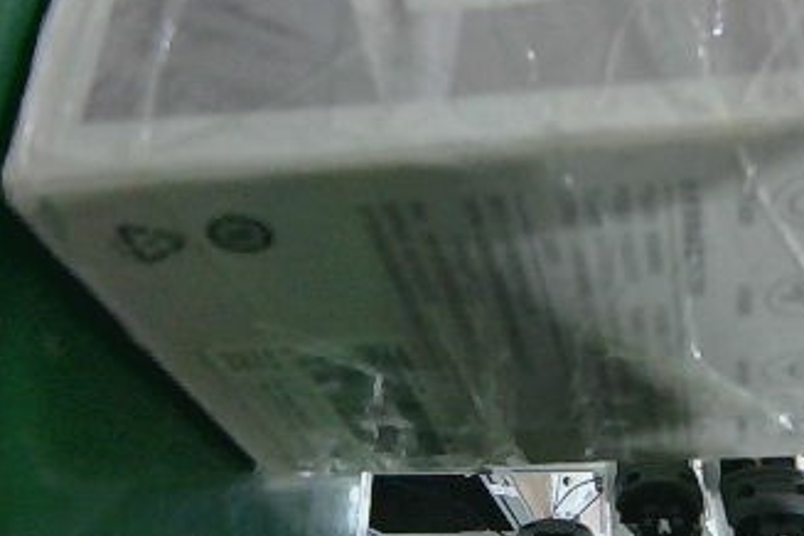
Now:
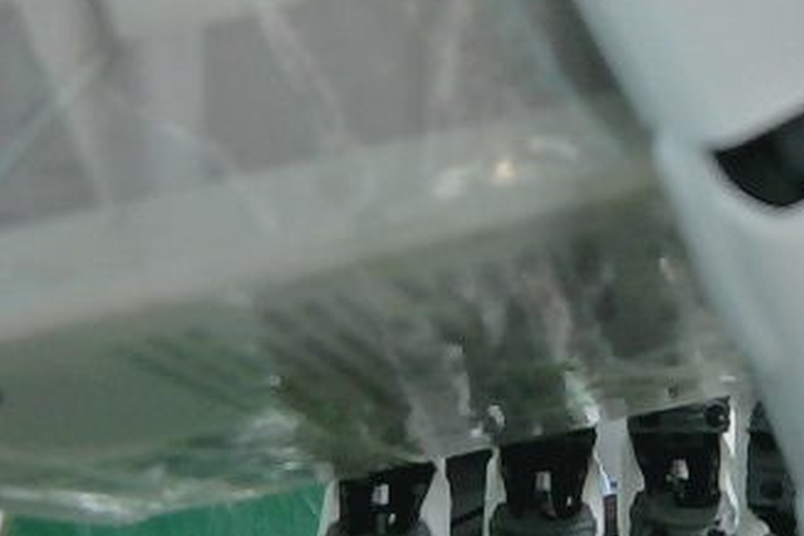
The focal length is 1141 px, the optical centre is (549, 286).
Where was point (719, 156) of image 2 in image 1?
moved
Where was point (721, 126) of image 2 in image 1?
moved
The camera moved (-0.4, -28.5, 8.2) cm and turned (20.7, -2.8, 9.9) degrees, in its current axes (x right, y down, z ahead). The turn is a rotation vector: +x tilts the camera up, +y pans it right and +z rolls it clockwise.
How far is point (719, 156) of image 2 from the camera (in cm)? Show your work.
In image 1: it moved, so can't triangulate
Depth ≈ 7.7 cm
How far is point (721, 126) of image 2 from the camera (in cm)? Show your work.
In image 1: it moved, so can't triangulate
Depth ≈ 7.5 cm
